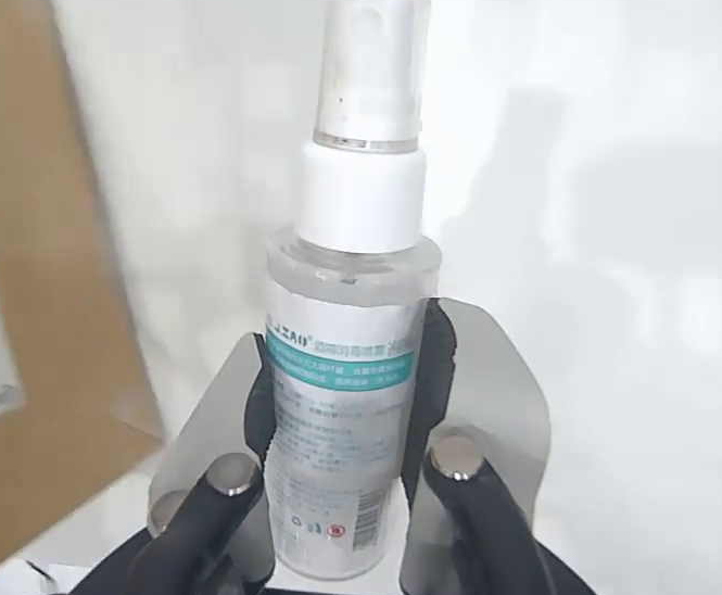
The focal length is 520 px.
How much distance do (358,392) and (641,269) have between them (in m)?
0.132

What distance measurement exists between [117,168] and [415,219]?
0.198m

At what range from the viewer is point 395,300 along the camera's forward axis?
0.311ft

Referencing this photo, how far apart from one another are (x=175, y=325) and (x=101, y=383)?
4.3cm

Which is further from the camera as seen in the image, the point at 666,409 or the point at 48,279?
the point at 48,279

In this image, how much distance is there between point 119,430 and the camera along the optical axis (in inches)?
9.58

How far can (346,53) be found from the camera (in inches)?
3.31

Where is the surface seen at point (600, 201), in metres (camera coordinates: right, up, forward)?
(0.082, 0.033, 0.184)

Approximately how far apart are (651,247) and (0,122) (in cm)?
25.1

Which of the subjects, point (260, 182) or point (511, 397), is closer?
point (511, 397)

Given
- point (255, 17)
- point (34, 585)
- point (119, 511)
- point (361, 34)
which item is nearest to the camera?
point (361, 34)

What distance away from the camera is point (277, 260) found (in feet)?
0.323

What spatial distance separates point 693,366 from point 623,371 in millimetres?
23

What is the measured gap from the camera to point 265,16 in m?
0.209

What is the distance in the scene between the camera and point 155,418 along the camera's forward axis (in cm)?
26.5

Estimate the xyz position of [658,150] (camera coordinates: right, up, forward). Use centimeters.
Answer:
(9.8, 4.8, 17.5)

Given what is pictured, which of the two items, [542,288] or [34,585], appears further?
[34,585]

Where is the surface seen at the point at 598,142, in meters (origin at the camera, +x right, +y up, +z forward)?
(0.080, 0.052, 0.181)

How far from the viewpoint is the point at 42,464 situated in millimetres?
203

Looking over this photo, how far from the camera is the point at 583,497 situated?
206mm

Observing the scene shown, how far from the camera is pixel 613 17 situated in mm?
173

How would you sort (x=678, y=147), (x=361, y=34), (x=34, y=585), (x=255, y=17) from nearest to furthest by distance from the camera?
(x=361, y=34) → (x=678, y=147) → (x=255, y=17) → (x=34, y=585)

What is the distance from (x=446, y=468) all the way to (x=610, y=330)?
0.460ft
